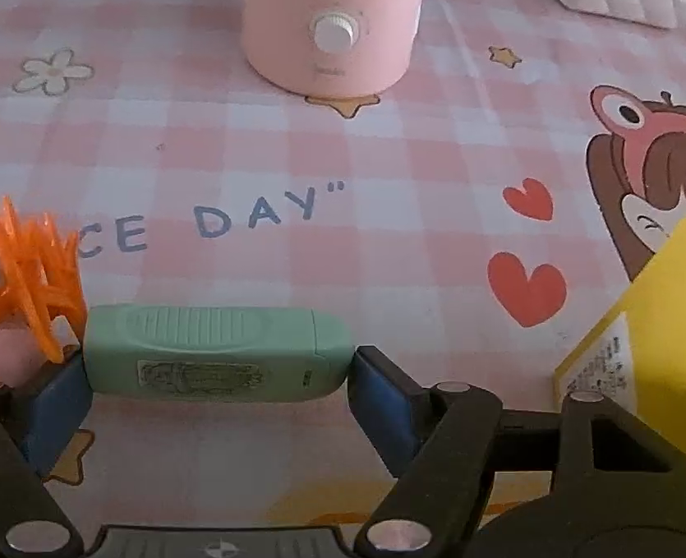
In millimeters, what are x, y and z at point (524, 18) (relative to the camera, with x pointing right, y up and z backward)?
(124, 161, -360)

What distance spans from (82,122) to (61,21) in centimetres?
9.0

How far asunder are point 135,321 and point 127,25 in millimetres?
232

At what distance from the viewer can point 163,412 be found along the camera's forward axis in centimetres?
18.2

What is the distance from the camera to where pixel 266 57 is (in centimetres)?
26.9

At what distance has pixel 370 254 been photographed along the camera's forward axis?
0.757ft

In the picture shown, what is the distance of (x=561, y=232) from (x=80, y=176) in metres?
0.203

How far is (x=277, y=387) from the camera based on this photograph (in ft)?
0.445

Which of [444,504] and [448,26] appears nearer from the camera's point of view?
[444,504]

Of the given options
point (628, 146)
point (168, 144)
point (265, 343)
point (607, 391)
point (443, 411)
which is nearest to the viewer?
point (443, 411)

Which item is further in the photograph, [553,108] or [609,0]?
[609,0]

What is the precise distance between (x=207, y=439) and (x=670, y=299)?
13.8 centimetres

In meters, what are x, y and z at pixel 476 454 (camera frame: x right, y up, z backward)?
(0.019, -0.024, -0.080)

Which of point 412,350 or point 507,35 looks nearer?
point 412,350

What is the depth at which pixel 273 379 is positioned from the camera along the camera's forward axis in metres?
0.134

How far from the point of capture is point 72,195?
0.223 meters

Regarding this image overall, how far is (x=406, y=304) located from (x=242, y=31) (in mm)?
162

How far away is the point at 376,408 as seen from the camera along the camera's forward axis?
0.120 m

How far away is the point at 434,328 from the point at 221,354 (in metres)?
0.107

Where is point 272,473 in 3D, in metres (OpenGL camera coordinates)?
(-0.019, -0.059, -0.178)

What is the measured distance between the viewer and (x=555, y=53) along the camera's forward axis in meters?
0.341

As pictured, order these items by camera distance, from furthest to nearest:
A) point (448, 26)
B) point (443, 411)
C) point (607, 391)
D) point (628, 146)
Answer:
point (448, 26) → point (628, 146) → point (607, 391) → point (443, 411)

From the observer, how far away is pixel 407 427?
10.5cm
